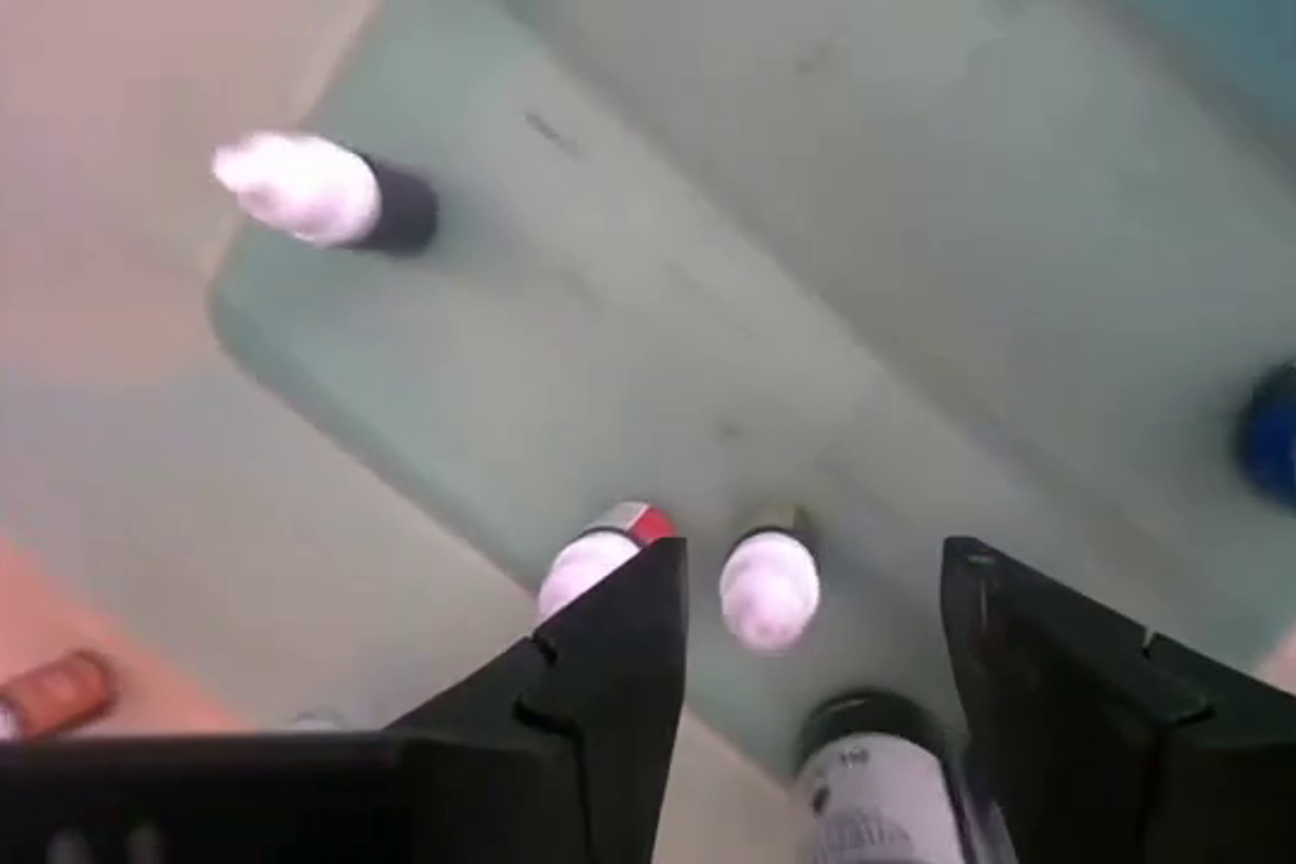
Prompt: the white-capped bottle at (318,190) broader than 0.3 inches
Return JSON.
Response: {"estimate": true}

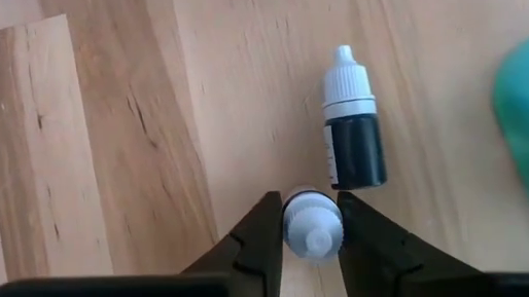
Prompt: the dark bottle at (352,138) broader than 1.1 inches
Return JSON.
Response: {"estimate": false}

